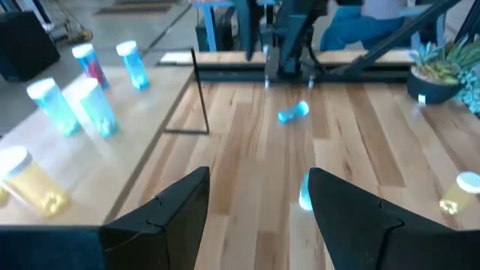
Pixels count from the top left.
To end up at the blue bottle near (127, 49), does the cap near (16, 157) have to move farther from the camera or closer to it?
farther
In comparison with the blue bottle near (127, 49), is the yellow bottle near (27, 182) positioned left or right in the photo?
left
Comparing the gripper with the cap near (16, 157), is the gripper the one farther to the right? Reply YES or NO.
YES
